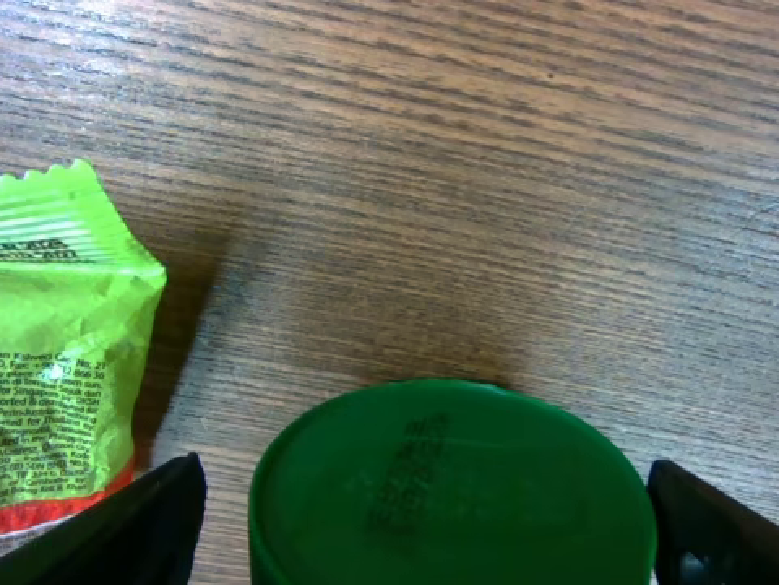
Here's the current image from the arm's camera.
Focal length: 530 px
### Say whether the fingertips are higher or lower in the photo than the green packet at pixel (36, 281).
The fingertips are lower in the photo.

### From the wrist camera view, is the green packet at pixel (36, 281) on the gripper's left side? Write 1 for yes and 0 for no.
1

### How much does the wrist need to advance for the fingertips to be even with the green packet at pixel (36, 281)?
It's 0.007 m.

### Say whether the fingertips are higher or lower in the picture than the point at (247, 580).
The fingertips are higher in the picture.

